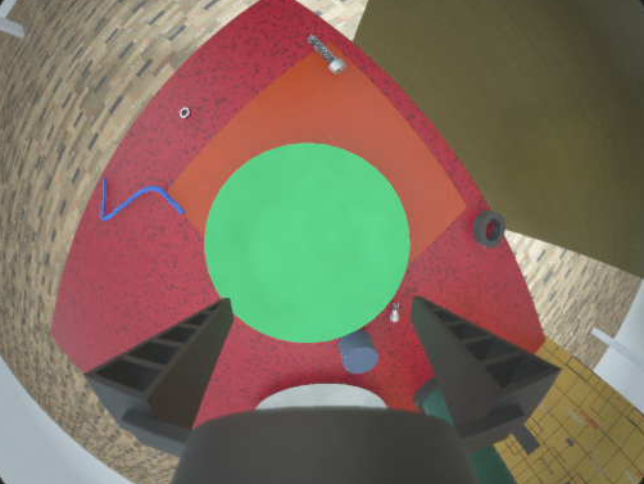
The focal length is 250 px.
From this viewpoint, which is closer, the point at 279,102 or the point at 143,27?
the point at 279,102

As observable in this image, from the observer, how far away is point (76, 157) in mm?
755

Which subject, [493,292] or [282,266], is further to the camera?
[493,292]

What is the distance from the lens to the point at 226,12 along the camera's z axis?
26.97 inches

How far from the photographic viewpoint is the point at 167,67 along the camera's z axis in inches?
28.53

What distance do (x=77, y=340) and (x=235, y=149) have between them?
1.679 feet

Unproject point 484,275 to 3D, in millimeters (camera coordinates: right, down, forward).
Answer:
(251, 52, 325)

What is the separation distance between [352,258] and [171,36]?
4.033ft

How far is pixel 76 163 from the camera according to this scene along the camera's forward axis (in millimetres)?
763

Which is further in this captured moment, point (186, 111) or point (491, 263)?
point (491, 263)

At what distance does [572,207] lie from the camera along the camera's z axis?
1.267 feet

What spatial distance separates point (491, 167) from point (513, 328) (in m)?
0.489

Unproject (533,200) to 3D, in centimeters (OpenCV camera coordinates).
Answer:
(61.2, -11.9, 53.1)

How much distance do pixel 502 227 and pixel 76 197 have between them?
1599 millimetres

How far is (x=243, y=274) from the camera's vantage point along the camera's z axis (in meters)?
0.285

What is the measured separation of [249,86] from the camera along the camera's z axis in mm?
244

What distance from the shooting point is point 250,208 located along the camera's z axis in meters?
0.269
